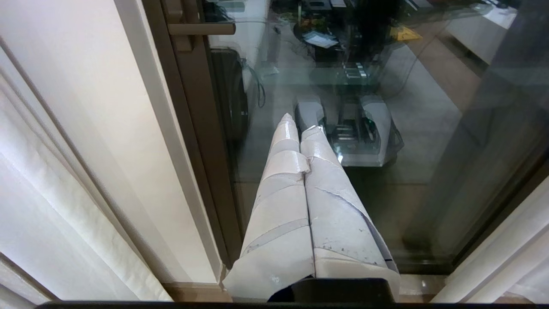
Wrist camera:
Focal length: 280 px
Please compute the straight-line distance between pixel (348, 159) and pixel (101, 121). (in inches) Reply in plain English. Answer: The real-world distance between pixel (348, 159) and pixel (101, 121) is approximately 23.0 in.
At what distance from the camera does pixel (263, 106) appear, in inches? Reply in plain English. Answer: Pixel (263, 106) has a depth from the camera of 24.8 in.
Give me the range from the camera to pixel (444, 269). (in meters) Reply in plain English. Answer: Pixel (444, 269) lies at roughly 1.159 m from the camera.
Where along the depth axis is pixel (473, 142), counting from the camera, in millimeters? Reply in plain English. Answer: From where the picture was taken, pixel (473, 142) is about 685 mm away.
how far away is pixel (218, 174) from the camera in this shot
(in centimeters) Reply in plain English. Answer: The camera is separated from pixel (218, 174) by 80.0 cm.
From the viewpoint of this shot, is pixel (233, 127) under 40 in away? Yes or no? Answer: yes
